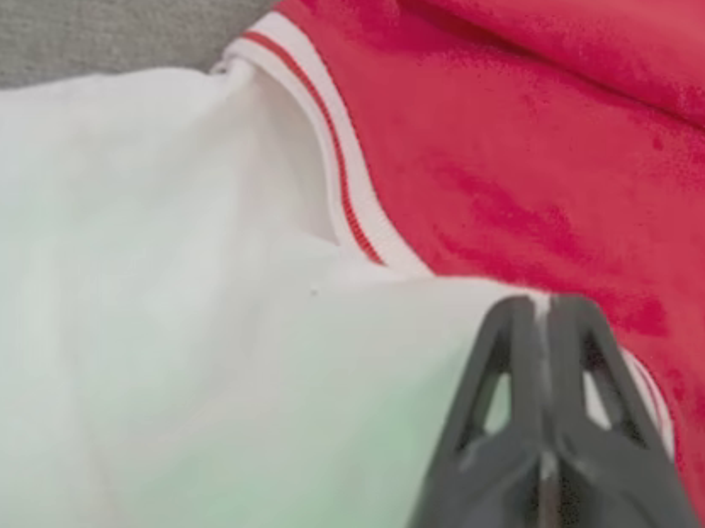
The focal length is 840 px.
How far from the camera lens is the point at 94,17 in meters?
0.187

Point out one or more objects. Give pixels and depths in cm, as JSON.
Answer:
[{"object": "garment", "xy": [620, 119], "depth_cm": 23.6}]

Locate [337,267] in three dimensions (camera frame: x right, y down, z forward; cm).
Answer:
(-0.3, 0.1, 16.9)

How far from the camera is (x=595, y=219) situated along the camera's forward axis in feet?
0.703

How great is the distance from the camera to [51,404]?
147 millimetres

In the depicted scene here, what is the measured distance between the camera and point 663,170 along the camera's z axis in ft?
0.775

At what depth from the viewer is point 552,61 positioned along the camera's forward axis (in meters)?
0.227

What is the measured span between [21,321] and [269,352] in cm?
3.9

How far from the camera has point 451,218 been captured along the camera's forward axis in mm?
193

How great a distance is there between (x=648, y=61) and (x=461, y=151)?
72 mm

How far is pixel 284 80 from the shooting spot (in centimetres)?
18.5

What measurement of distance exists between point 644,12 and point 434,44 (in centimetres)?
7.4

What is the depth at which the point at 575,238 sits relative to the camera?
0.208 m

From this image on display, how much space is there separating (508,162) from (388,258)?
5.0cm

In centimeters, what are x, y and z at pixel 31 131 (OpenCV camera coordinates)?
(-5.6, -2.4, 16.4)
